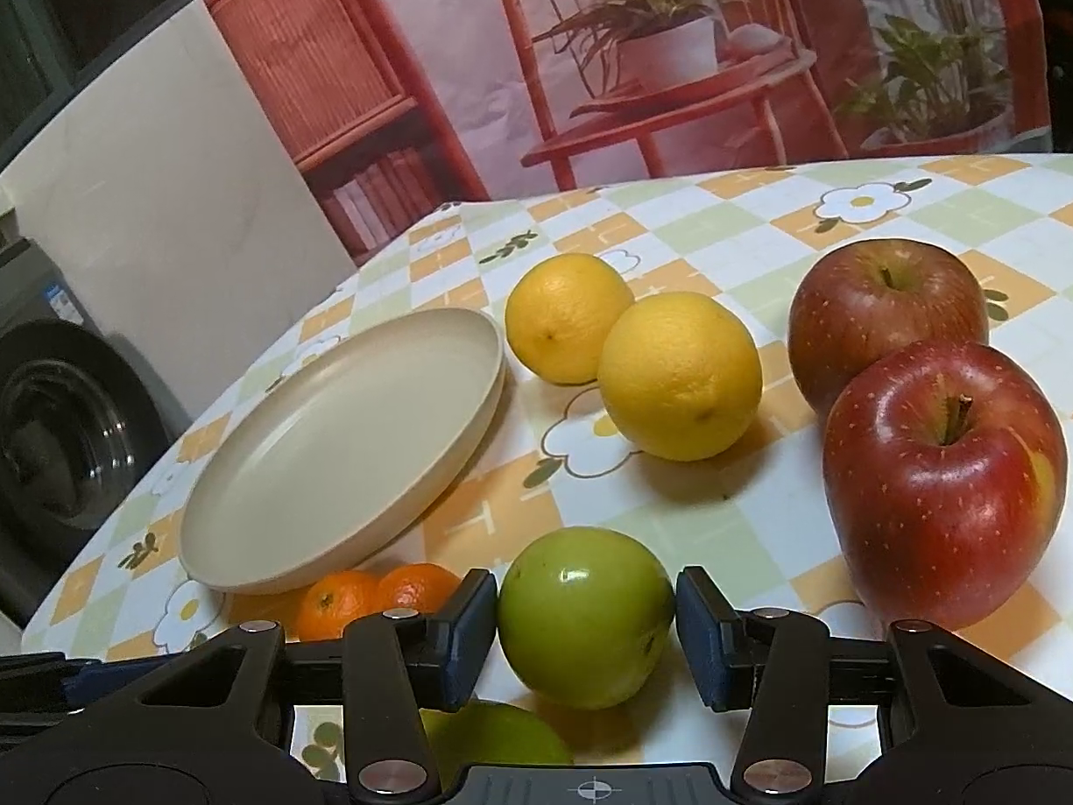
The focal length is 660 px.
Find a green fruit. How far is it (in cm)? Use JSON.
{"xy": [584, 596], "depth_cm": 13.0}
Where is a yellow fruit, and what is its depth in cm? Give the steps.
Position in the image: (677, 370)
Opposite edges: (621, 316), (740, 436)
Apparent size = √((740 - 621)² + (436 - 316)²) = 169 px
True size ≈ 5.6 cm
Depth = focal length · true size / apparent size = 660 · 5.6 / 169 = 21.9 cm
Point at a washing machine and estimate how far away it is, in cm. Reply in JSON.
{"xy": [39, 430], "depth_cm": 94.5}
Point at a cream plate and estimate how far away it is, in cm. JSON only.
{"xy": [361, 438], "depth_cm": 32.5}
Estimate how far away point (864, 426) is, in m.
0.138
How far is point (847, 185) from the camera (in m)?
0.355
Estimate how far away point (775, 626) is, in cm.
9.6
